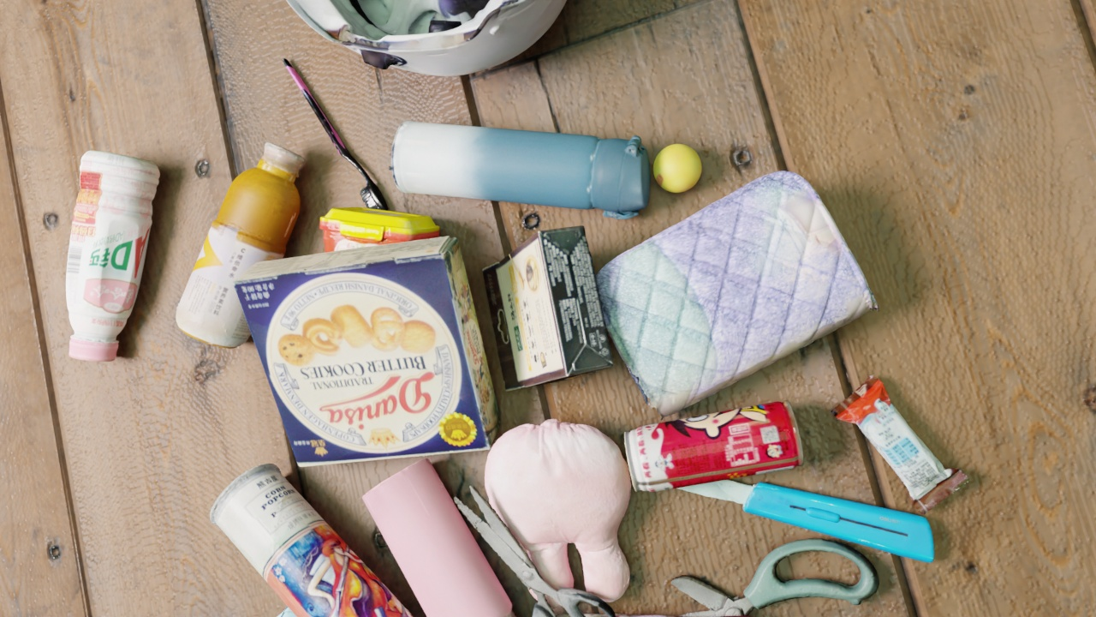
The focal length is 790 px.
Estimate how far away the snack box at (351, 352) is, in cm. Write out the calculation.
Opposite edges: (263, 367), (482, 336)
Physical span ≈ 18.5 cm
Span in pixels = √((482 − 263)² + (367 − 336)²) = 221 px
Distance from the camera = focal length × physical span ÷ span in pixels = 790 × 18.5 ÷ 221 = 66.1 cm
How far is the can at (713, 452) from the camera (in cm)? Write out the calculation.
Opposite edges: (627, 462), (798, 431)
Physical span ≈ 13.9 cm
Span in pixels = √((798 − 627)² + (462 − 431)²) = 174 px
Distance from the camera = focal length × physical span ÷ span in pixels = 790 × 13.9 ÷ 174 = 63.1 cm
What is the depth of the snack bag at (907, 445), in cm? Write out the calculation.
Opposite edges: (853, 392), (947, 498)
Physical span ≈ 11.0 cm
Span in pixels = √((947 − 853)² + (498 − 392)²) = 142 px
Distance from the camera = focal length × physical span ÷ span in pixels = 790 × 11.0 ÷ 142 = 61.2 cm
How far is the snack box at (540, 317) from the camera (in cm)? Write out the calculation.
Opposite edges: (539, 231), (570, 377)
Physical span ≈ 12.3 cm
Span in pixels = √((570 − 539)² + (377 − 231)²) = 149 px
Distance from the camera = focal length × physical span ÷ span in pixels = 790 × 12.3 ÷ 149 = 65.2 cm
